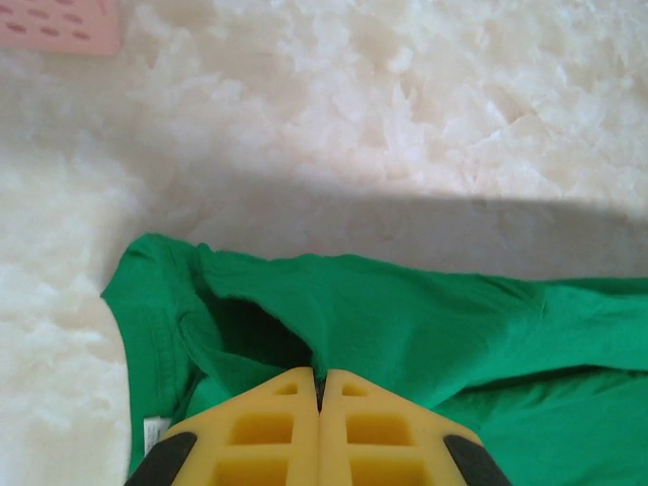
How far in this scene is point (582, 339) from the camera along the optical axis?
250mm

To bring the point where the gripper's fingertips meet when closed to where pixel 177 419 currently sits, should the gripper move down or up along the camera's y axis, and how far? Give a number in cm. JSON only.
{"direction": "down", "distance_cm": 6.2}

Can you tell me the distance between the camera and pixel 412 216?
289mm

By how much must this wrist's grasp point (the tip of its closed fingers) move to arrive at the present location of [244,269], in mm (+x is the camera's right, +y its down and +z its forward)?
(-41, -21, 129)

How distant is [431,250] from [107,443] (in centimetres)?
23.8

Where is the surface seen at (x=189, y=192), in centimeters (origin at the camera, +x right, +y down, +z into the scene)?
(-7.8, -3.3, 24.5)

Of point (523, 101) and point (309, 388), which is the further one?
point (523, 101)

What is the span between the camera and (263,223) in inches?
10.10

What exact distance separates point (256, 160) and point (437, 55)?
170 millimetres

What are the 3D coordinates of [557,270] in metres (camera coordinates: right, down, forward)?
(0.197, 0.020, 0.324)

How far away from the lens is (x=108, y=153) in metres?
0.23

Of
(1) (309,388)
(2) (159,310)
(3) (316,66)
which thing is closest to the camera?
(1) (309,388)

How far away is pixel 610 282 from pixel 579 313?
3.38 inches

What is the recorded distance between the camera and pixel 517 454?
10.70 inches

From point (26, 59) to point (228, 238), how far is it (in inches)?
5.98

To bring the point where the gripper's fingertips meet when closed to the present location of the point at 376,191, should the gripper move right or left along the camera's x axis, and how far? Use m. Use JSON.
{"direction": "right", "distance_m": 0.041}

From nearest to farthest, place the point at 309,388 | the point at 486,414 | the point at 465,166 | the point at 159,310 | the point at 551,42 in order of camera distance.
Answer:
the point at 309,388 < the point at 159,310 < the point at 486,414 < the point at 465,166 < the point at 551,42

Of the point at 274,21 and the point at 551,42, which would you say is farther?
the point at 551,42

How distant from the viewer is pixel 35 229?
0.22 metres

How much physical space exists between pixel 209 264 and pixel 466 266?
0.621ft

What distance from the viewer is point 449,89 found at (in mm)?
308

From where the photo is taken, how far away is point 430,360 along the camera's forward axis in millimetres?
207

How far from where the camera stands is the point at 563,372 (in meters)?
0.27

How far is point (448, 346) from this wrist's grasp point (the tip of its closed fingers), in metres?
0.14

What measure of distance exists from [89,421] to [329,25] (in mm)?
295

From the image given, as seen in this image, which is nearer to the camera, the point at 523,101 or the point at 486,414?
the point at 486,414

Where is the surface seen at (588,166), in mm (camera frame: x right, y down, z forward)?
(238, -70, 345)
